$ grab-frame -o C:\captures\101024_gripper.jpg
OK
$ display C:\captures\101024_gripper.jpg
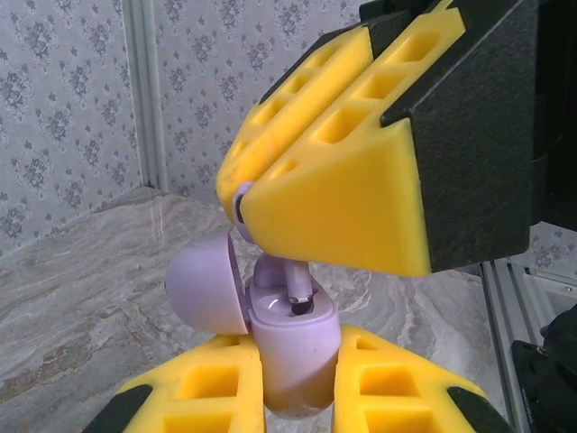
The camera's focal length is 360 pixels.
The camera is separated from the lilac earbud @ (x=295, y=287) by 3.2 inches.
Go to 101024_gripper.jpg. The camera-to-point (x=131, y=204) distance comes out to 28.0 inches.
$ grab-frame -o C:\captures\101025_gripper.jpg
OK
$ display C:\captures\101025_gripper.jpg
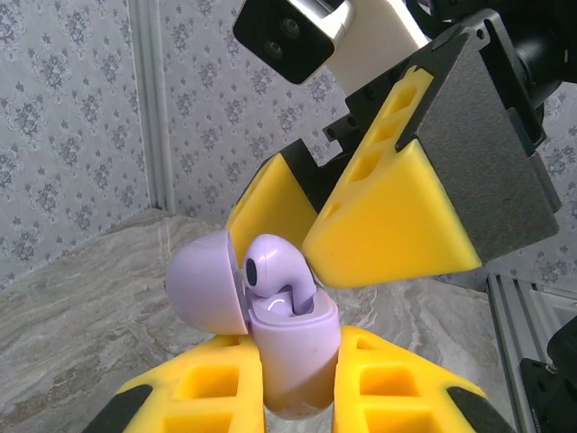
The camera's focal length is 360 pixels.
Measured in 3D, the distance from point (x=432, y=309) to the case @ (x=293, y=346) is 21.4 inches.
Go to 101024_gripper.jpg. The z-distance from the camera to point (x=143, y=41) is 27.1 inches.
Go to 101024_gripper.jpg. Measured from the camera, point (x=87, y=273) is 20.4 inches away.
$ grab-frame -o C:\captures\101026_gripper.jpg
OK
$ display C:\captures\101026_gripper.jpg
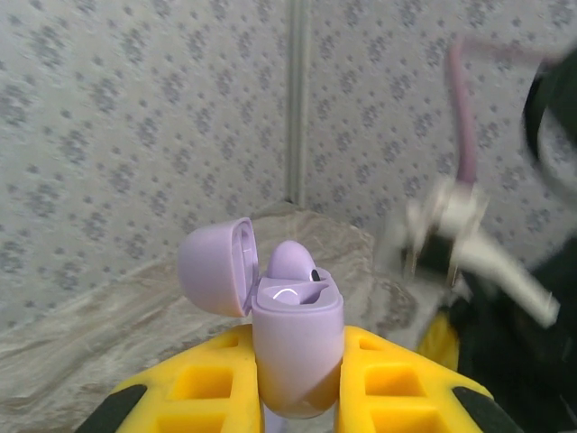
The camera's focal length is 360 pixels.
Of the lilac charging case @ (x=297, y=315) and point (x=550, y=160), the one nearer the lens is the lilac charging case @ (x=297, y=315).
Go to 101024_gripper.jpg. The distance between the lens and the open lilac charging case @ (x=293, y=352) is 2.9 inches.
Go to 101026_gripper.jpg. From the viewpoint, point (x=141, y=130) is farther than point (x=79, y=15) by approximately 4.4 inches.
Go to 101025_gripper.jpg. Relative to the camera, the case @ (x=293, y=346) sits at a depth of 3.0 inches.
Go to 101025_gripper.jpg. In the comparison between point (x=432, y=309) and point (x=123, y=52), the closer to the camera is point (x=432, y=309).
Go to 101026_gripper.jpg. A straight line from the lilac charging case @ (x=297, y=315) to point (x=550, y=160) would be 26.3 inches long.
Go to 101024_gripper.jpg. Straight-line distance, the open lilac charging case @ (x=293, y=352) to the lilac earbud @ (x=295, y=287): 0.6 inches.
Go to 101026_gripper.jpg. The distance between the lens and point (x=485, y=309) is 6.9 inches.
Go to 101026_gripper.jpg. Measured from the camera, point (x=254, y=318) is 2.9 inches away.
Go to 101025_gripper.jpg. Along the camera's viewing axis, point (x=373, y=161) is 3.6 inches out.
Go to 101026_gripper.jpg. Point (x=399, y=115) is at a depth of 27.9 inches.
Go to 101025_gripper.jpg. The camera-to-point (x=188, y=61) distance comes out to 27.7 inches.
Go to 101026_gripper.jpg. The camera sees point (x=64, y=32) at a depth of 18.1 inches.
